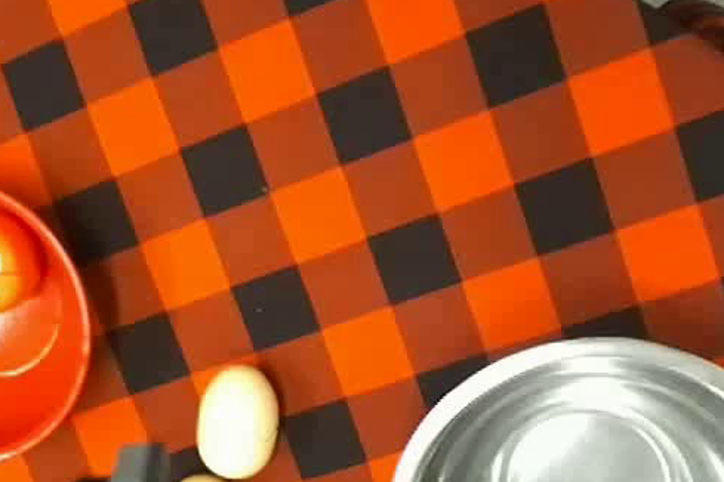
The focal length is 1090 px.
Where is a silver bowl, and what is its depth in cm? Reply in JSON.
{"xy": [579, 479], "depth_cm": 57.3}
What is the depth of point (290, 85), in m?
0.567
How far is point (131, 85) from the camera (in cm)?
58.6
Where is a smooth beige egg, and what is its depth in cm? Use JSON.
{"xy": [236, 430], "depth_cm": 57.9}
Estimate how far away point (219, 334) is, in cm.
61.5
